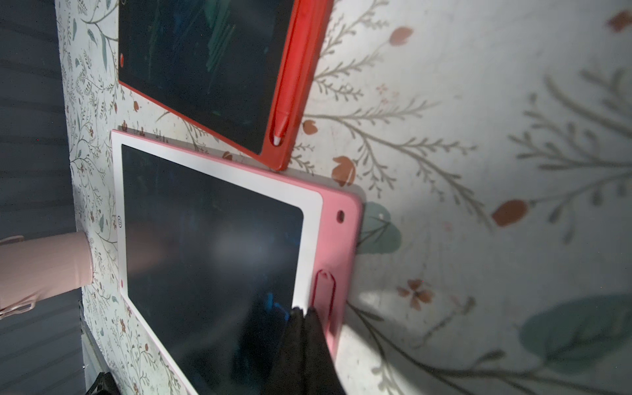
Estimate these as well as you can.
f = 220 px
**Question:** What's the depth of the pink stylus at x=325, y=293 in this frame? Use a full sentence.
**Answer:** From the look of it, the pink stylus at x=325, y=293 is 0.094 m from the camera.

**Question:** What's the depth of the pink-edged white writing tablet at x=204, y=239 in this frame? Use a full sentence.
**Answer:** From the look of it, the pink-edged white writing tablet at x=204, y=239 is 0.145 m from the camera.

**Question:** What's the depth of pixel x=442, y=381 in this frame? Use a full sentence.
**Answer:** From the look of it, pixel x=442, y=381 is 0.076 m from the camera.

